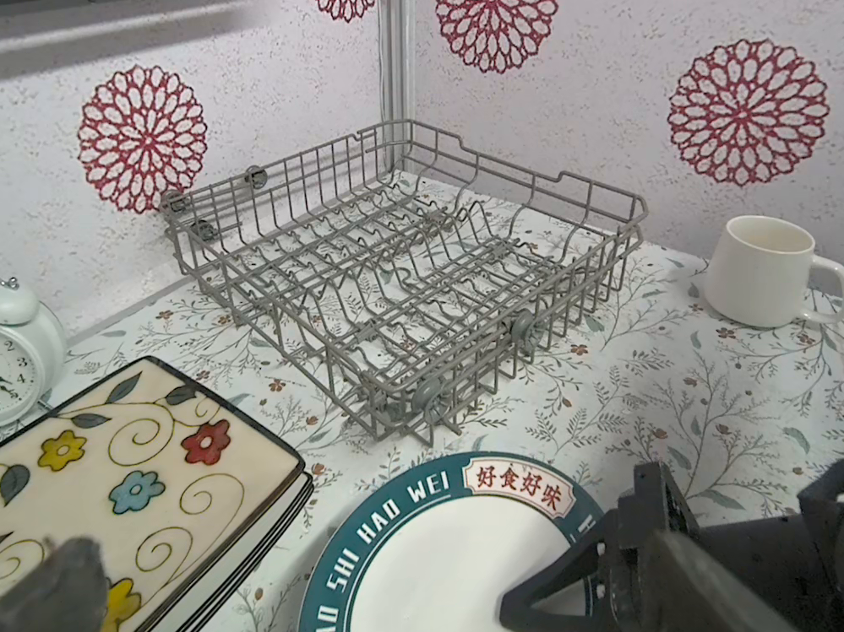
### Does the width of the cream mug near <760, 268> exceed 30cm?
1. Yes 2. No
2. No

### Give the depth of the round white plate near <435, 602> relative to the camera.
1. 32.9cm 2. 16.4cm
1. 32.9cm

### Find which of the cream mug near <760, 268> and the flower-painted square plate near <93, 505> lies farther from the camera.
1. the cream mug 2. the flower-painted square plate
1. the cream mug

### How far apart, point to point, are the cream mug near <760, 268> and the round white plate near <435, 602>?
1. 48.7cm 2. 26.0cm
1. 48.7cm

